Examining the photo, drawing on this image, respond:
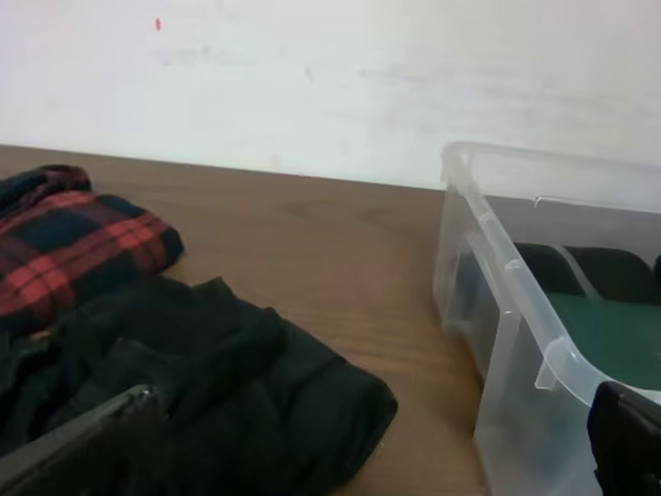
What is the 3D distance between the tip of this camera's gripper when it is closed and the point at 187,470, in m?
0.151

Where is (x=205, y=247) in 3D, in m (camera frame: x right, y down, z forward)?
(-0.119, -0.001, 0.444)

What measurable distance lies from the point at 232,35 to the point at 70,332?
15.66 inches

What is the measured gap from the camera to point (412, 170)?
60.5 cm

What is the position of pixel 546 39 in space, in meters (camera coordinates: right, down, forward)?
(0.259, -0.251, 0.515)

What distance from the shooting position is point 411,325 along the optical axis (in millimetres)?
375

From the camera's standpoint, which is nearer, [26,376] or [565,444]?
[565,444]

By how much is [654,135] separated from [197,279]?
609 millimetres

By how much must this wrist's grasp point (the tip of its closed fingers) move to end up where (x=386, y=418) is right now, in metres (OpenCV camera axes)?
(0.023, 0.058, 0.145)

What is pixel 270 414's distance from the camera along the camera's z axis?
22.8cm

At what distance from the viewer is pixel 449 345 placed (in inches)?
14.13

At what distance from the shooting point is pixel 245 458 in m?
0.215

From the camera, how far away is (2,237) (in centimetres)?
35.3

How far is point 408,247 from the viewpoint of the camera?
0.483 meters

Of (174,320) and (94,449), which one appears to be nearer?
(94,449)

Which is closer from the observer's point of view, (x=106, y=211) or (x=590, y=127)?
(x=106, y=211)

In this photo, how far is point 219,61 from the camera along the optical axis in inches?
21.29

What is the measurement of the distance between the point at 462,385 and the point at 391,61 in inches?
15.33

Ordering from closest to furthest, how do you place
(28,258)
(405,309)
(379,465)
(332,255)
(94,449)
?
(94,449)
(379,465)
(28,258)
(405,309)
(332,255)

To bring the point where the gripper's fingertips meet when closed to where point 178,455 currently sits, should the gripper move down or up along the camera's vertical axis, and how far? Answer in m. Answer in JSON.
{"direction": "down", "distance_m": 0.062}

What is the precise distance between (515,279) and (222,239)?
32.2cm

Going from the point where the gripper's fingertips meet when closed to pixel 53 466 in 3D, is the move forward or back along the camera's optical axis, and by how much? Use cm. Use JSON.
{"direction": "back", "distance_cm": 2.2}

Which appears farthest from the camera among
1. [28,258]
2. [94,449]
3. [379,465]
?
[28,258]

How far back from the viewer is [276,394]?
0.797ft

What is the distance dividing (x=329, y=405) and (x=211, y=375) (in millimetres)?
65

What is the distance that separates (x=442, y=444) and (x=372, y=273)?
186mm

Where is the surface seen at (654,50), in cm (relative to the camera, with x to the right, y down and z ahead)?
(40.0, -24.4, 51.5)
